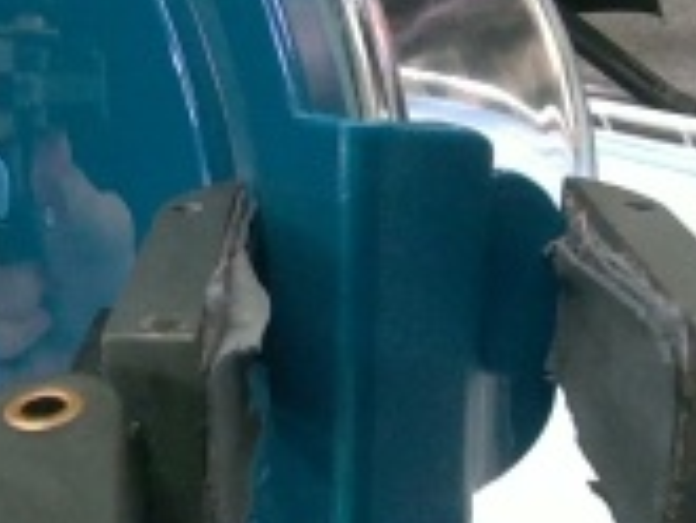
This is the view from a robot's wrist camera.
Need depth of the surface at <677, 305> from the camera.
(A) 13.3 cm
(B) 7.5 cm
(B)
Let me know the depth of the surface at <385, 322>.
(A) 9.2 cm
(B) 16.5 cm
(A)
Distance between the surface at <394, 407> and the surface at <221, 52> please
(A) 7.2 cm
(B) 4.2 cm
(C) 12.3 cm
(B)
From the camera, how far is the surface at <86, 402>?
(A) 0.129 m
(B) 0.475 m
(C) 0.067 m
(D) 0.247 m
(C)
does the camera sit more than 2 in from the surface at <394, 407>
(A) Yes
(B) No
(A)
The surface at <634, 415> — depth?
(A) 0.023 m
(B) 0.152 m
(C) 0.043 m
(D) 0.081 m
(D)
